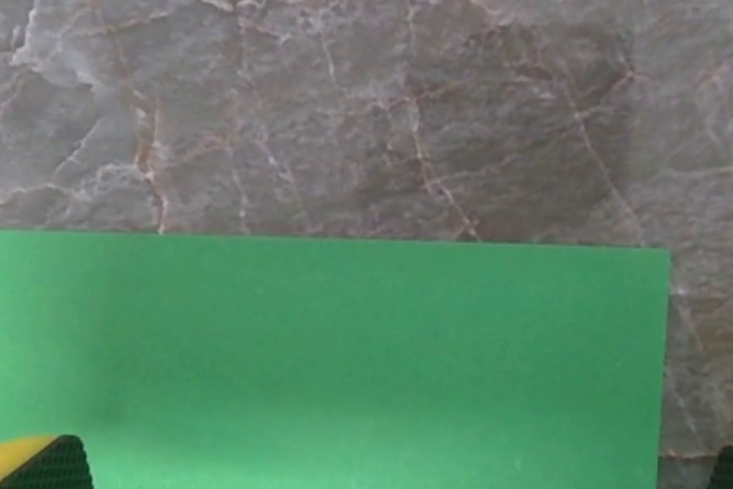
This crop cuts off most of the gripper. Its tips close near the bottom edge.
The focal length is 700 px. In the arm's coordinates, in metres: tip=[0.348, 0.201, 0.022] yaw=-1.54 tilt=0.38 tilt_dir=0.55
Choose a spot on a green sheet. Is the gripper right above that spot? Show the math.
Green sheet: pixel (356, 441)
Spot straight below the gripper: (408, 449)
Gap right in the image ≈ -0.008 m
Gap up in the image ≈ 0.000 m
Image right, in the arm's axes = (cos(yaw), sin(yaw)) = (cos(-1.54), sin(-1.54)) = (0.031, -1.000)
Image up, in the arm's axes = (-sin(yaw), cos(yaw)) = (1.000, 0.031)
Move = gap right · image right + gap up · image up = -0.008 · (0.031, -1.000) + 0.000 · (1.000, 0.031) = (0.000, 0.008) m
Target = tip + move = (0.348, 0.201) + (0.000, 0.008) = (0.348, 0.209) m
Length of the move = √(0.000² + 0.008²) = 0.008 m
Lined up (within 0.02 m)? 0.008 < 0.02, so yes
